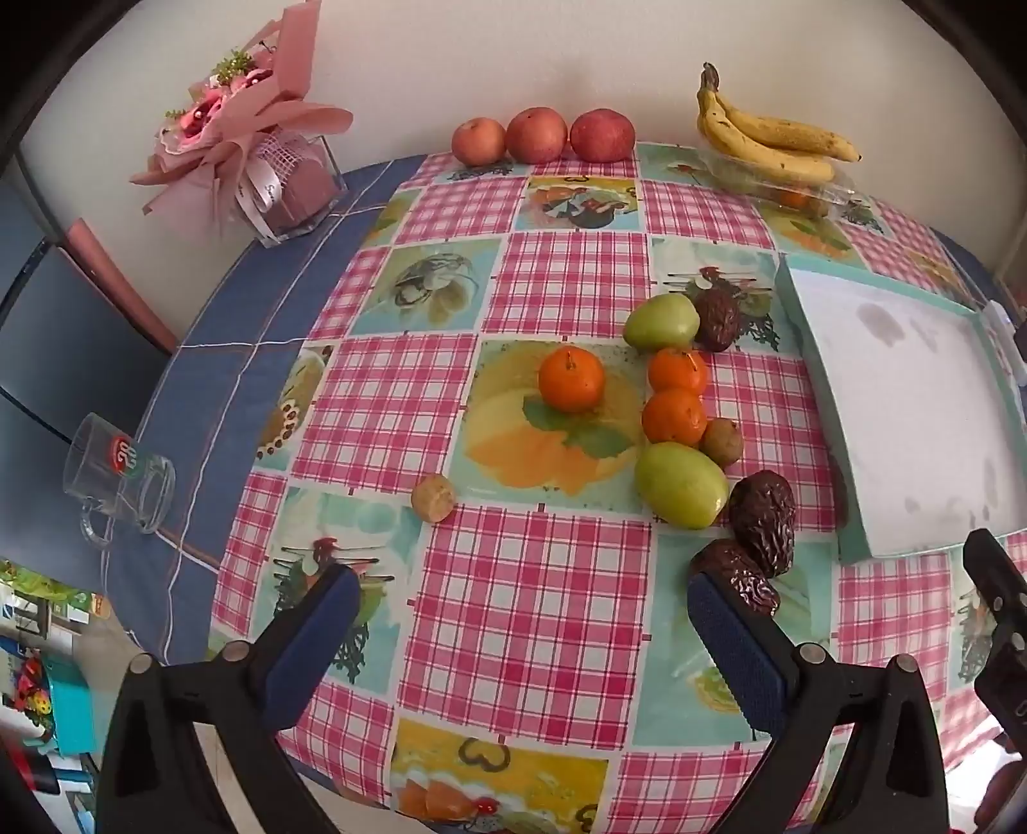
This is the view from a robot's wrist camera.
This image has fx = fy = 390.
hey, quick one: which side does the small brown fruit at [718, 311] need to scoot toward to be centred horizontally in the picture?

left

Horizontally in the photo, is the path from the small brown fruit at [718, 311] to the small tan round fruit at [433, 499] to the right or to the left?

left

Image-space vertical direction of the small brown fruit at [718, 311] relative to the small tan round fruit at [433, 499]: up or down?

up

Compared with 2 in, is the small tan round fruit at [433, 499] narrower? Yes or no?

yes

